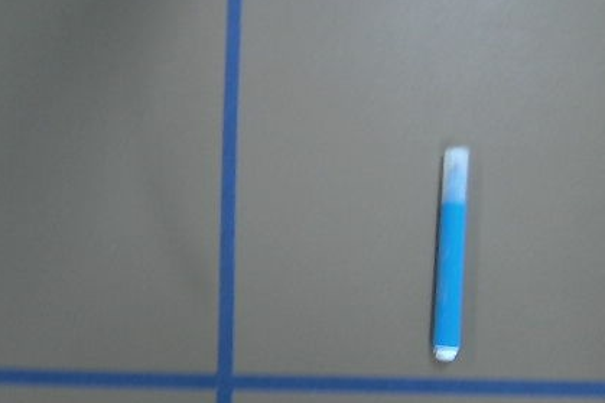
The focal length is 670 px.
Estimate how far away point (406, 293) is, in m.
0.44
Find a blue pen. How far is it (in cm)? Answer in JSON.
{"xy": [451, 236], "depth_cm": 42.9}
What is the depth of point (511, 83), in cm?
47.2
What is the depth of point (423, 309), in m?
0.43
